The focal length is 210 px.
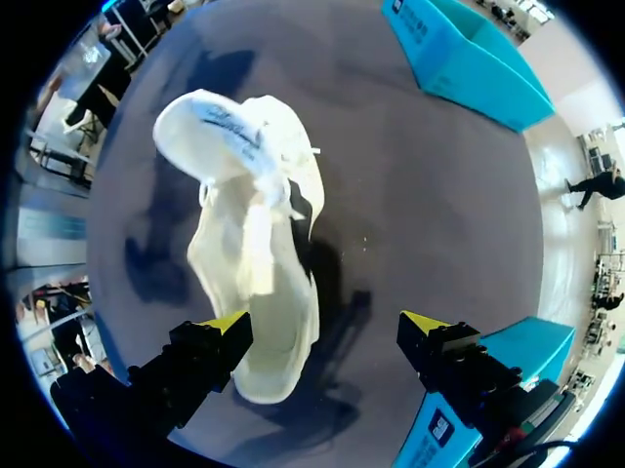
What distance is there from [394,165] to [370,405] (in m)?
0.339

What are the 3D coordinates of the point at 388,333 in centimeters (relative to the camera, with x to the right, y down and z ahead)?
(7.8, 11.8, 23.0)

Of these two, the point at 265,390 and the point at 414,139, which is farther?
the point at 414,139

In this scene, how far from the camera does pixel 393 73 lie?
24.5 centimetres

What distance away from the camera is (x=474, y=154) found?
0.821ft

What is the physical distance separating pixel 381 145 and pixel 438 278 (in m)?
0.188

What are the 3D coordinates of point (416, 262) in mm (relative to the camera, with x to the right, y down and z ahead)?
(111, 29, 235)

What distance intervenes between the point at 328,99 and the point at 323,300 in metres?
0.261

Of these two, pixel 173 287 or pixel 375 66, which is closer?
pixel 173 287

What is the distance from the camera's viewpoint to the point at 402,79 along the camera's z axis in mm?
246

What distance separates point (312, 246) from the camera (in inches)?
8.95

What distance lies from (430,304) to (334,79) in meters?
0.346

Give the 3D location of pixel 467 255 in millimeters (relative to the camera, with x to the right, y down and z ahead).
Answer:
(201, 23, 242)

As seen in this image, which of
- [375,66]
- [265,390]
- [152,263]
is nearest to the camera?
[265,390]

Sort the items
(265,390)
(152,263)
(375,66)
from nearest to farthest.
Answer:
(265,390), (152,263), (375,66)

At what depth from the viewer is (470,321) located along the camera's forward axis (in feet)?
0.790

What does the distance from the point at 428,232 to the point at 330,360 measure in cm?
20.2

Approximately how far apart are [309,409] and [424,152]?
1.299 feet

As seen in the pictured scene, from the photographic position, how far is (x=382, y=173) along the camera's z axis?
0.773 feet

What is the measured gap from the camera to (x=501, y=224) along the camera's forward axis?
251mm

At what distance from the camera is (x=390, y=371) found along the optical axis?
22.9cm

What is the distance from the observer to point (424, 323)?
8.5 centimetres

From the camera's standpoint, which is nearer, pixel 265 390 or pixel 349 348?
pixel 265 390
